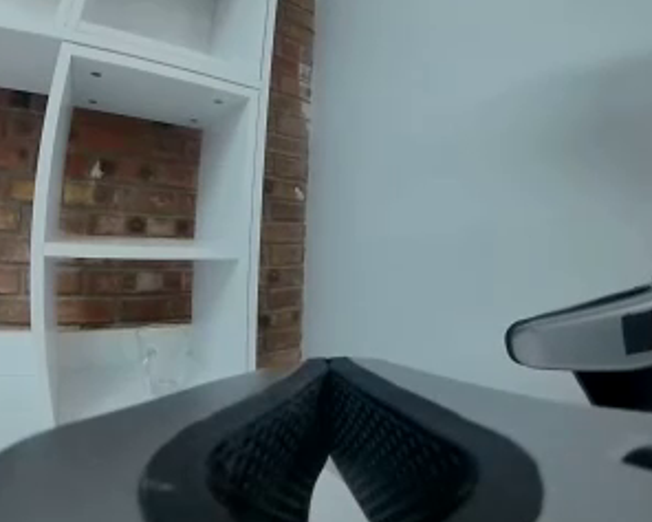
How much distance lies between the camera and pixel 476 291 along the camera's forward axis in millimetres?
593

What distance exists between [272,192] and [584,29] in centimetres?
76.9

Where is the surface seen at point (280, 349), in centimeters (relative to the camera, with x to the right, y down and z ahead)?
(-12.6, 25.1, 94.0)

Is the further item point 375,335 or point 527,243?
point 375,335

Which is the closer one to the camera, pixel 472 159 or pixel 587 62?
pixel 587 62

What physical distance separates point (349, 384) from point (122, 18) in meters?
0.774

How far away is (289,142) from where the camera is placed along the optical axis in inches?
34.61

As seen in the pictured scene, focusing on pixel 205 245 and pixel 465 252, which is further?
pixel 465 252

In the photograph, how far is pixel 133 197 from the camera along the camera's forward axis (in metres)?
0.644

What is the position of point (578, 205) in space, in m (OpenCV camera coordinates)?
(0.383, -0.070, 0.432)

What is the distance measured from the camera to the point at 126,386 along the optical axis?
1.702 ft

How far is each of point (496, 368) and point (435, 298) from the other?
177 mm

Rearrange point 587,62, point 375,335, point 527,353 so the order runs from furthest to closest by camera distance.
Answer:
point 375,335 > point 587,62 > point 527,353

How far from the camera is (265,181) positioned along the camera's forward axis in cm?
84.8

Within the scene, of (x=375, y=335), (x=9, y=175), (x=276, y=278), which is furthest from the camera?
(x=276, y=278)

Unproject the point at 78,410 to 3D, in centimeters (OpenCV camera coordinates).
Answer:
(-35.3, 23.2, 41.1)

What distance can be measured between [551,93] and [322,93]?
0.620 m

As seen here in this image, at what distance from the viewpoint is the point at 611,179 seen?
1.273ft

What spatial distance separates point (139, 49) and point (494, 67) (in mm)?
588

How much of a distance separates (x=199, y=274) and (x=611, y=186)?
70.9 cm

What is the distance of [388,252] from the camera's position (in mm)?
737

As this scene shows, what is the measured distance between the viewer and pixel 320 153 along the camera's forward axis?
0.891 meters

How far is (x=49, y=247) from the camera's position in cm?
32.4
